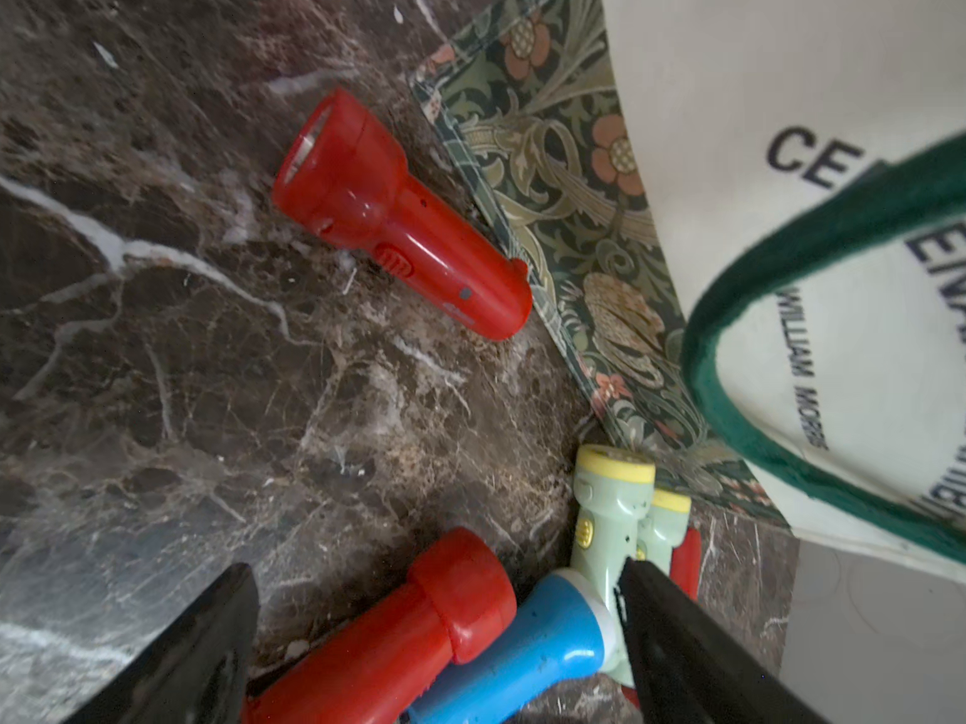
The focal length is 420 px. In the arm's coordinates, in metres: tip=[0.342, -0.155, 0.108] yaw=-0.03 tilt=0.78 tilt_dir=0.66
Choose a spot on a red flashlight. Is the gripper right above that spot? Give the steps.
Red flashlight: at (348, 189)
Where the gripper would land: (293, 479)
Error right in the image: about 0.004 m
Error up in the image: about 0.099 m
Image right, in the arm's axes = (cos(yaw), sin(yaw)) = (cos(-0.03), sin(-0.03)) = (1.000, -0.030)
Image up, in the arm's axes = (-sin(yaw), cos(yaw)) = (0.030, 1.000)
Move = error right * image right + error up * image up = 0.004 * (1.000, -0.030) + 0.099 * (0.030, 1.000) = (0.007, 0.099) m
Goal = tip + move = (0.342, -0.155) + (0.007, 0.099) = (0.349, -0.056) m
Length of the move = sqrt(0.007^2 + 0.099^2) = 0.099 m
Lined up (within 0.02 m)? 0.099 >= 0.02, so no
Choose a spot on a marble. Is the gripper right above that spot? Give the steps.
Marble: at (201, 403)
Where the gripper would land: (293, 479)
Error right in the image: about -0.033 m
Error up in the image: about 0.031 m
Image right, in the arm's axes = (cos(yaw), sin(yaw)) = (cos(-0.03), sin(-0.03)) = (1.000, -0.030)
Image up, in the arm's axes = (-sin(yaw), cos(yaw)) = (0.030, 1.000)
Move = error right * image right + error up * image up = -0.033 * (1.000, -0.030) + 0.031 * (0.030, 1.000) = (-0.032, 0.032) m
Goal = tip + move = (0.342, -0.155) + (-0.032, 0.032) = (0.310, -0.123) m
Length of the move = sqrt((-0.032)^2 + 0.032^2) = 0.045 m
Lined up (within 0.02 m)? 0.045 >= 0.02, so no
